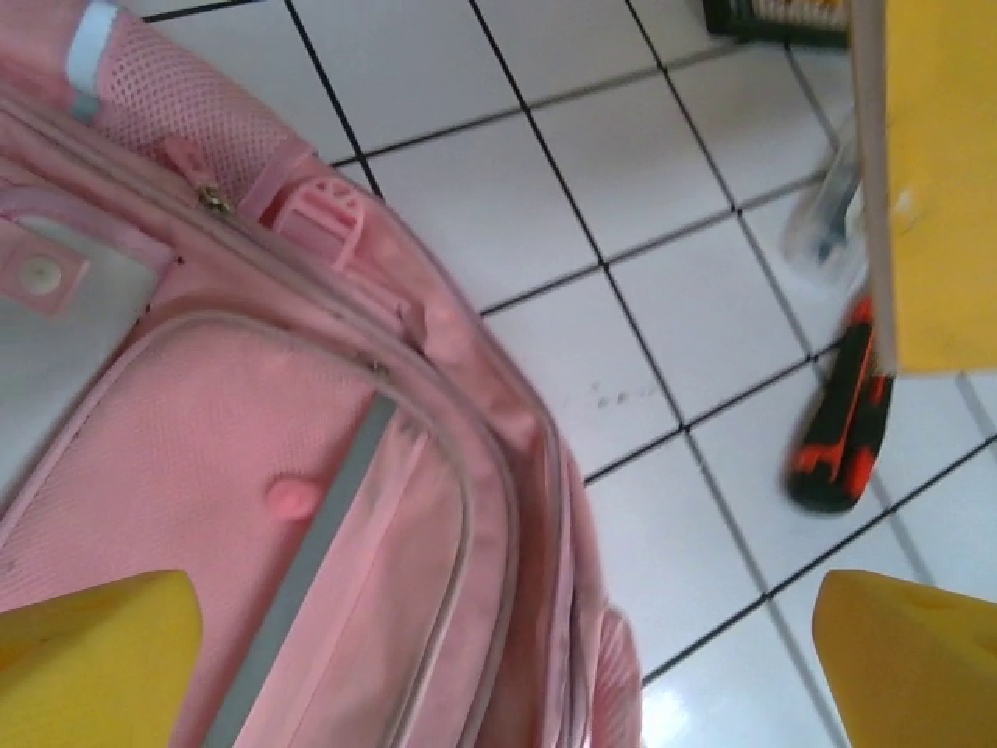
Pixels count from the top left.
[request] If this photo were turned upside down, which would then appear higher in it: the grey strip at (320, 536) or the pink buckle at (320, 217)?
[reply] The grey strip.
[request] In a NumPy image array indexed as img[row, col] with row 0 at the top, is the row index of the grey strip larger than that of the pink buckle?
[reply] Yes.
